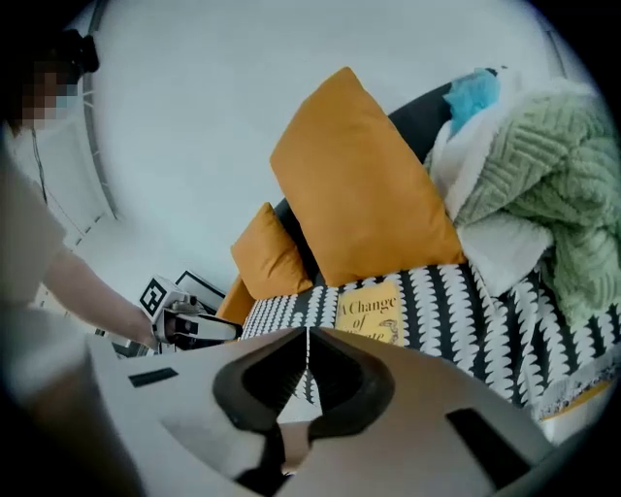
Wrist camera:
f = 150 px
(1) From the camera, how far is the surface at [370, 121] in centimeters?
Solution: 21.5 cm.
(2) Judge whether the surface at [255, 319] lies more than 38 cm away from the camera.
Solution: Yep.
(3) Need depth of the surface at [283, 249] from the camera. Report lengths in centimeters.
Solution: 54.9 cm.
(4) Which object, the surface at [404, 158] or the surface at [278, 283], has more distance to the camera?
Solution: The surface at [278, 283].
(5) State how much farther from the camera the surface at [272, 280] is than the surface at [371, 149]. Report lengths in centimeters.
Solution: 34.0 cm.
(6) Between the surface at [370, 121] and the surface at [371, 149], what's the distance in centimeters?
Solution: 6.1 cm.
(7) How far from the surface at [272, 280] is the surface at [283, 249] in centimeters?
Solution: 13.2 cm.
